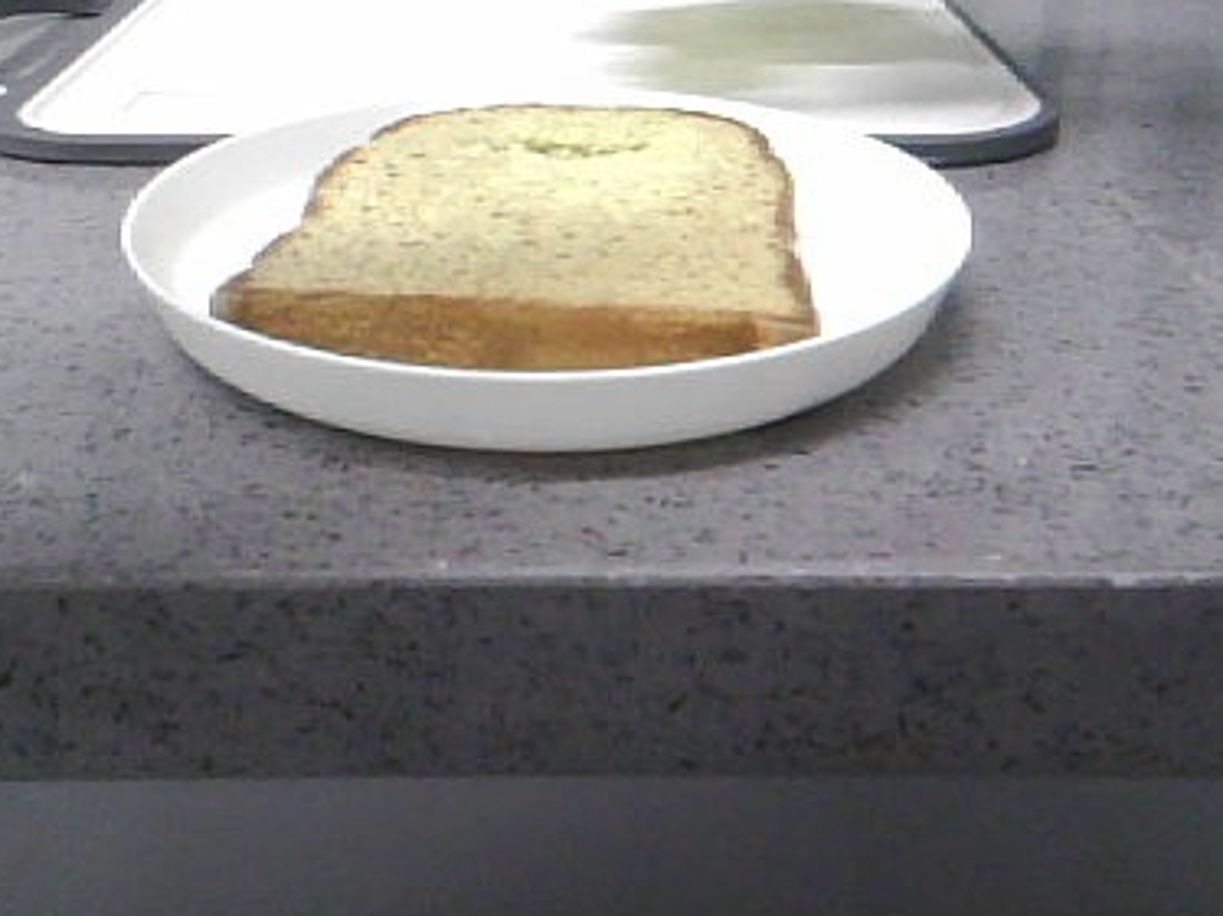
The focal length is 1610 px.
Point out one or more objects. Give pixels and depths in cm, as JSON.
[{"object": "white round plate", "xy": [884, 246], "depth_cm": 37.7}]
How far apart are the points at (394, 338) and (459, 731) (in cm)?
7.7
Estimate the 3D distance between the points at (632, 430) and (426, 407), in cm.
3.6
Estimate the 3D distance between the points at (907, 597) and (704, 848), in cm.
7.6
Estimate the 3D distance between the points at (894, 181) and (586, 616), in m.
0.168
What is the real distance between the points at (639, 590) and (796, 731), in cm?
3.8
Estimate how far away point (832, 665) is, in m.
0.264
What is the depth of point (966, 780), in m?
0.300
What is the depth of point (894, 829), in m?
0.304
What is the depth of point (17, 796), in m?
0.298
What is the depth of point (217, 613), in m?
0.260
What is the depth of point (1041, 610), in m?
0.261
